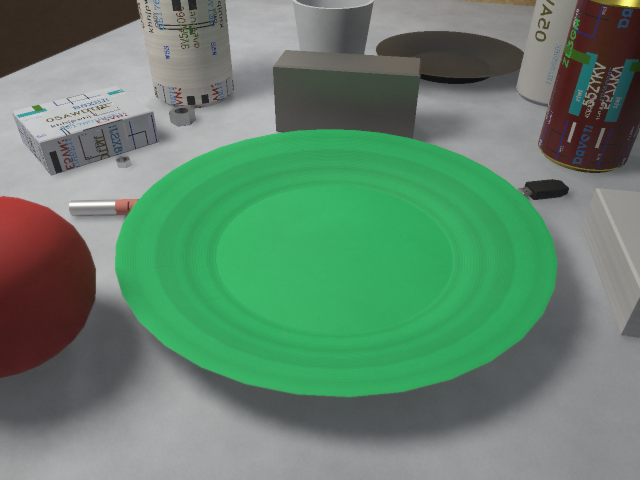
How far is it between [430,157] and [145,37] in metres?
0.277

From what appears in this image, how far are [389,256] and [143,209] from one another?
150 millimetres

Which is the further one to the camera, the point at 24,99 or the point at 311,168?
the point at 24,99

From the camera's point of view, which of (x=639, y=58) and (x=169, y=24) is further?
(x=169, y=24)

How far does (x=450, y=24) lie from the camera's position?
723 mm

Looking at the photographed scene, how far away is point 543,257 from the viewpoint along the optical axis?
0.920ft

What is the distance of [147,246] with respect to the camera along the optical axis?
294mm

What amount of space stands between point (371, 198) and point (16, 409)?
0.775ft

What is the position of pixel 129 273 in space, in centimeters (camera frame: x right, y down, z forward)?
(-9.8, 1.7, 26.9)

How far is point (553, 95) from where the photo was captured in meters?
0.394

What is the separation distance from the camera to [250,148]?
1.257ft

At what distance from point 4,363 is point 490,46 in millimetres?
575

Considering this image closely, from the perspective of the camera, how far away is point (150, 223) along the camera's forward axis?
0.310 meters

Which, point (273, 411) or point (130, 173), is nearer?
point (273, 411)

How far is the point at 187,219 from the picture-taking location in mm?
326

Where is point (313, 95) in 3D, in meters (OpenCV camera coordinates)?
(-0.005, -0.117, 0.425)

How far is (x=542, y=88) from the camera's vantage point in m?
0.486
